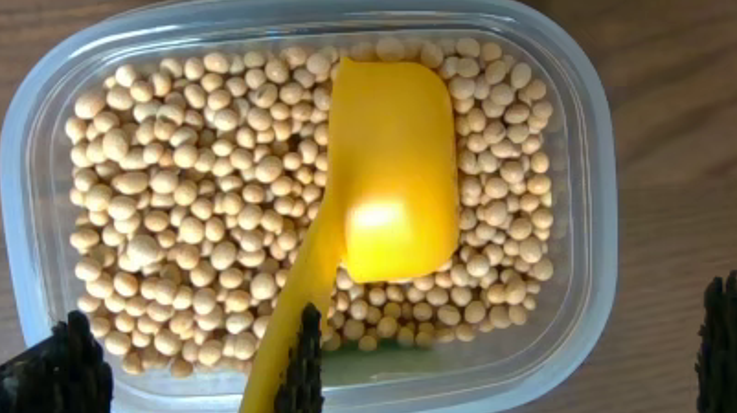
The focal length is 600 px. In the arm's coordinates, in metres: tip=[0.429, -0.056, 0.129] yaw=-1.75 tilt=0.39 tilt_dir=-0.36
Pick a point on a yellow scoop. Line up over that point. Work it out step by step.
Yellow scoop: pixel (385, 224)
Going straight down, the gripper lands at: (369, 271)
Gap right in the picture ≈ 0.004 m
Gap up in the picture ≈ 0.013 m
Picture right, in the arm's axes = (cos(yaw), sin(yaw)) = (cos(-1.75), sin(-1.75)) = (-0.178, -0.984)
Picture up, in the arm's axes = (-sin(yaw), cos(yaw)) = (0.984, -0.178)
Move = gap right × picture right + gap up × picture up = 0.004 × (-0.178, -0.984) + 0.013 × (0.984, -0.178) = (0.012, -0.006) m
Target = tip + move = (0.429, -0.056) + (0.012, -0.006) = (0.441, -0.062) m
Distance to move = √(0.012² + (-0.006)²) = 0.013 m
Lined up before moving (within 0.02 m)? 0.013 < 0.02, so yes
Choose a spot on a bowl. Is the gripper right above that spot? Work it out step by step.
Bowl: pixel (397, 390)
Going straight down, the gripper lands at: (369, 271)
Gap right in the picture ≈ 0.009 m
Gap up in the picture ≈ -0.036 m
Picture right, in the arm's axes = (cos(yaw), sin(yaw)) = (cos(-1.75), sin(-1.75)) = (-0.178, -0.984)
Picture up, in the arm's axes = (-sin(yaw), cos(yaw)) = (0.984, -0.178)
Move = gap right × picture right + gap up × picture up = 0.009 × (-0.178, -0.984) + (-0.036) × (0.984, -0.178) = (-0.037, -0.002) m
Target = tip + move = (0.429, -0.056) + (-0.037, -0.002) = (0.392, -0.058) m
Distance to move = √((-0.037)² + (-0.002)²) = 0.037 m
Lined up (within 0.02 m)? 0.037 ≥ 0.02, so no
